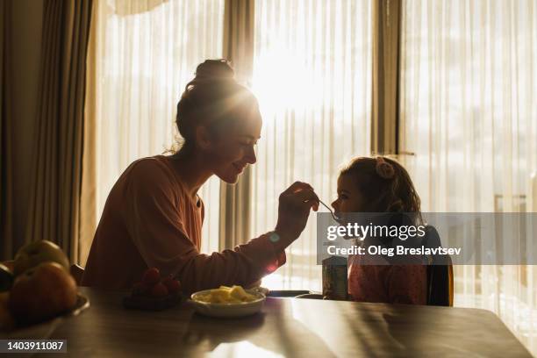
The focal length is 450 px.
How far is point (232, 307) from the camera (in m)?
0.837
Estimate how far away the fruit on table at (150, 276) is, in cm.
91.8
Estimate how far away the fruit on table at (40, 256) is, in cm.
73.8
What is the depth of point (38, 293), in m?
0.645
